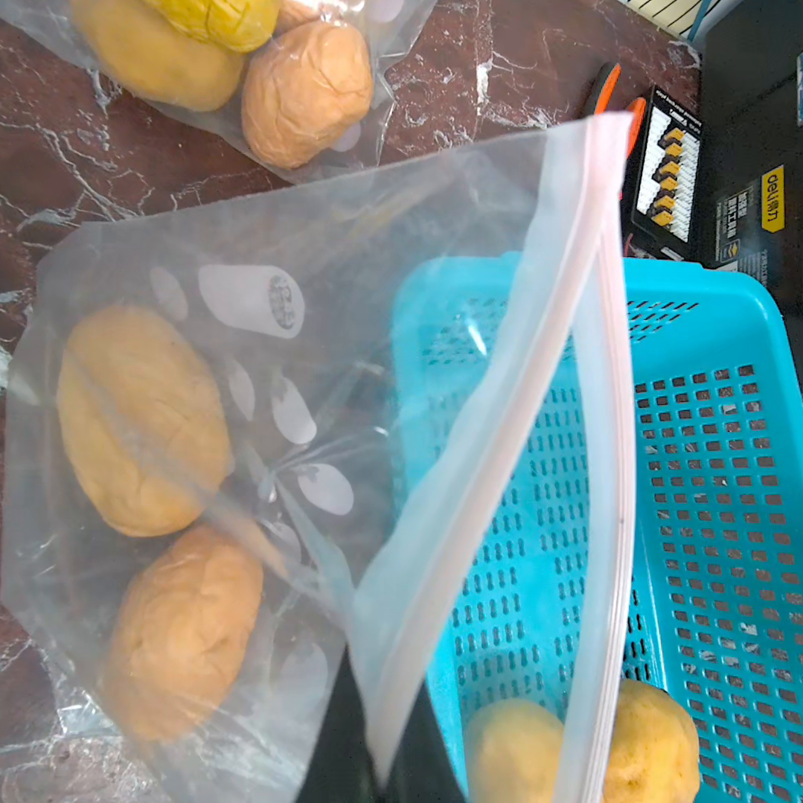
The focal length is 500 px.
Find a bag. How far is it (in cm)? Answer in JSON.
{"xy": [162, 10], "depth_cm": 23.3}
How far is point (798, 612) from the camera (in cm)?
29.2
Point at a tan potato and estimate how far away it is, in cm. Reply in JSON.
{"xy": [187, 618], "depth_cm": 19.5}
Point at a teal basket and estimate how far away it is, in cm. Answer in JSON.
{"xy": [737, 624], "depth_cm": 31.7}
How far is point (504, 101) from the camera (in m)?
0.406
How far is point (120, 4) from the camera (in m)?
0.247
